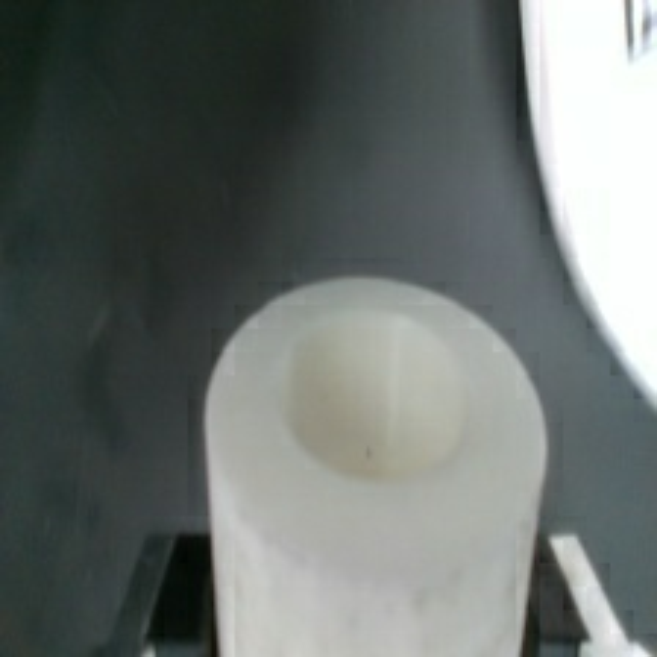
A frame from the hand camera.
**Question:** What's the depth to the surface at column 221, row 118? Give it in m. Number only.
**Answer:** 0.14

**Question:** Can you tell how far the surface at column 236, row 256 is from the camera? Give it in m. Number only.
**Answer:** 0.15

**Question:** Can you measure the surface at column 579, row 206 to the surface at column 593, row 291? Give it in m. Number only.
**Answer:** 0.02

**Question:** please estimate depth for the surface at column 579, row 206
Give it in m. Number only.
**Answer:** 0.15

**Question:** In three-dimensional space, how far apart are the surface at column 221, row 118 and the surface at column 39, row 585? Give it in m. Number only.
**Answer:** 0.13

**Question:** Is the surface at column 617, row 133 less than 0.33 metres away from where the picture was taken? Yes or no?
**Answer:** yes

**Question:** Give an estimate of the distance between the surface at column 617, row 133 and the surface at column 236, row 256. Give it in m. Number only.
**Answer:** 0.12

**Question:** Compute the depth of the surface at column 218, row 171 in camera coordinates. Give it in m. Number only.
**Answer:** 0.15

